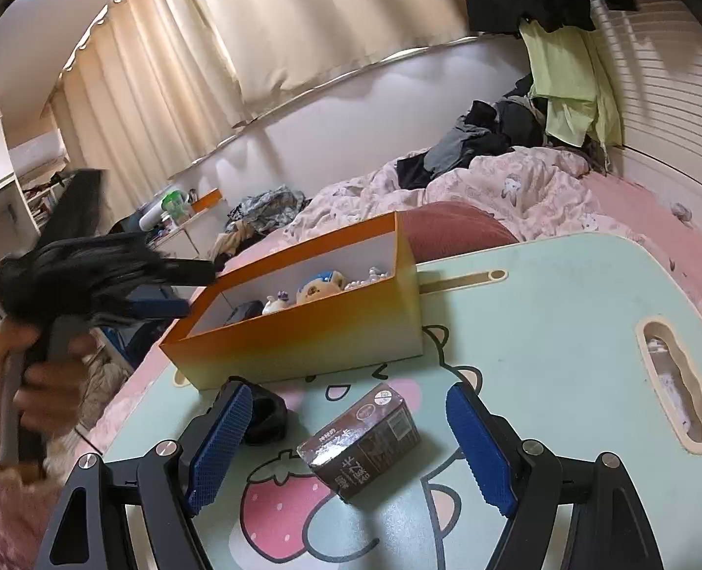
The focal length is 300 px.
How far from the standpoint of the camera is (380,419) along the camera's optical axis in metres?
0.127

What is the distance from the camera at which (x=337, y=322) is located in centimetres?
20.1

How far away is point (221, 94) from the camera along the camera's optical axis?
1168 mm

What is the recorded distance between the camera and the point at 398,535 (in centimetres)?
10.5

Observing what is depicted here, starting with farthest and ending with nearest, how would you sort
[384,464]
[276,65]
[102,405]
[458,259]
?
[102,405]
[276,65]
[458,259]
[384,464]

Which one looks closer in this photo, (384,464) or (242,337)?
(384,464)

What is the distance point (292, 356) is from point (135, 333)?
1800mm

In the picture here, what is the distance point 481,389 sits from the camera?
161 millimetres

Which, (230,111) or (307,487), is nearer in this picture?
(307,487)

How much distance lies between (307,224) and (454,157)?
0.585m

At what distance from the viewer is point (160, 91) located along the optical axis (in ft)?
3.971

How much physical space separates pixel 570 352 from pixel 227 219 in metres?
1.777

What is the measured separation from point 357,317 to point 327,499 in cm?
11.6

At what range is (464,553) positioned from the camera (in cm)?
8.4

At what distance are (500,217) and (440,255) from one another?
37.9 cm

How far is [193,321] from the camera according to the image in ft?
0.993

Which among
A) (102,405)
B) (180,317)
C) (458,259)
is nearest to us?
(180,317)

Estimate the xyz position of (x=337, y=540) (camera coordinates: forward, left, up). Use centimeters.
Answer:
(11.1, 0.6, -12.7)

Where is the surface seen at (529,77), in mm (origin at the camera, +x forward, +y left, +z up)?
(868, -734, 879)

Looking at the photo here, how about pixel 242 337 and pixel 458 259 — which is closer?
pixel 242 337

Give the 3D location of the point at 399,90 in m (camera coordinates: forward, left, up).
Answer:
(1.184, -0.226, 0.909)

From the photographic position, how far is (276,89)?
1.252 m

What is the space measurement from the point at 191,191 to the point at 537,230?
6.082 feet
